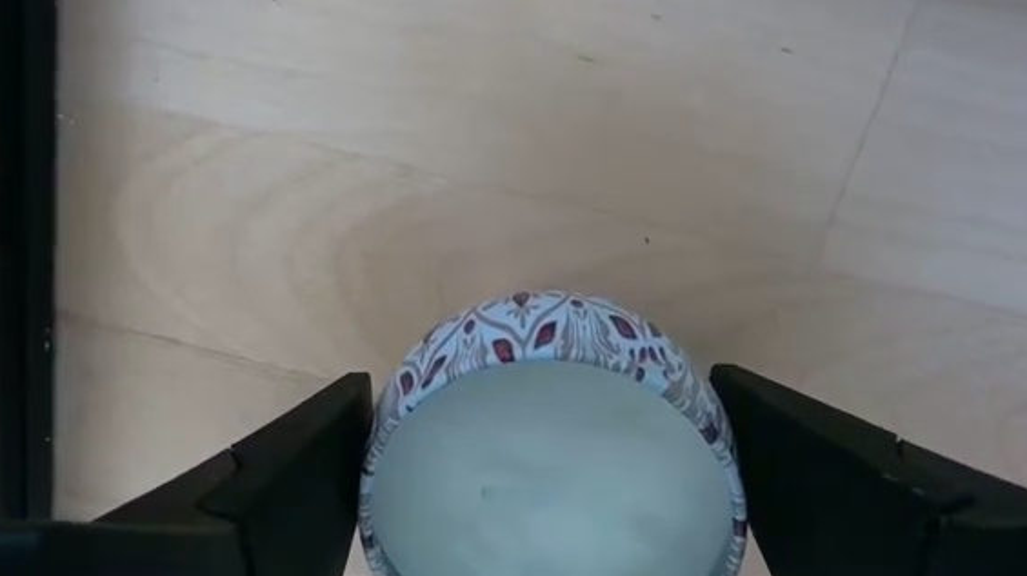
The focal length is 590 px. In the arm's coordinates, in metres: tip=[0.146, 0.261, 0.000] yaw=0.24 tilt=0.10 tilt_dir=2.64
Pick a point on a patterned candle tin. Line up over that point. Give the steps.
Patterned candle tin: pixel (553, 455)
Going straight down, the gripper lands at: (534, 390)
Gap right in the image: about 0.003 m
Gap up in the image: about -0.002 m
Image right, in the arm's axes = (cos(yaw), sin(yaw)) = (cos(0.24), sin(0.24)) = (0.971, 0.238)
Image up, in the arm's axes = (-sin(yaw), cos(yaw)) = (-0.238, 0.971)
Move = gap right * image right + gap up * image up = 0.003 * (0.971, 0.238) + (-0.002) * (-0.238, 0.971) = (0.003, -0.001) m
Goal = tip + move = (0.146, 0.261) + (0.003, -0.001) = (0.149, 0.260) m
Length of the move = sqrt(0.003^2 + (-0.001)^2) = 0.003 m
Lined up before the move (within 0.02 m)? 0.003 < 0.02, so yes
